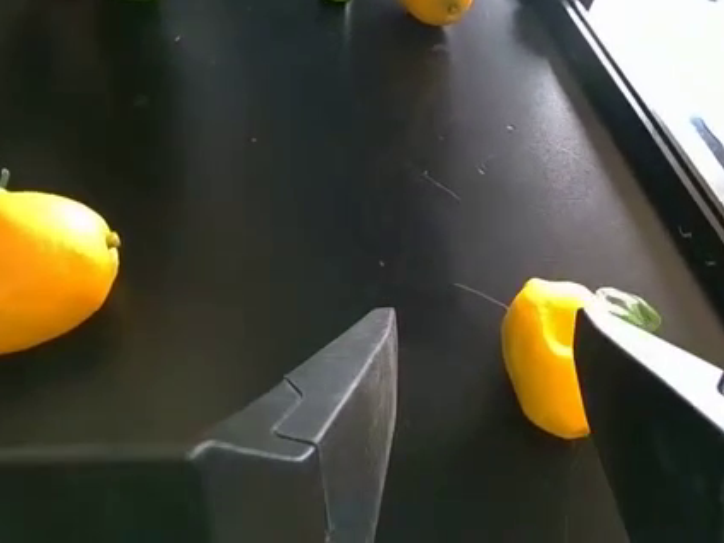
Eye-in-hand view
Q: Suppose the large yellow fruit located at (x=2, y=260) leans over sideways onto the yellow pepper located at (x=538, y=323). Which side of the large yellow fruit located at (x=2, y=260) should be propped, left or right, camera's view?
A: Right
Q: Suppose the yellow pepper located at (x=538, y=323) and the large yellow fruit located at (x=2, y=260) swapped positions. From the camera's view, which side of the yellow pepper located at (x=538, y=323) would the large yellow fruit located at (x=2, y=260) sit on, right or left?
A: Right
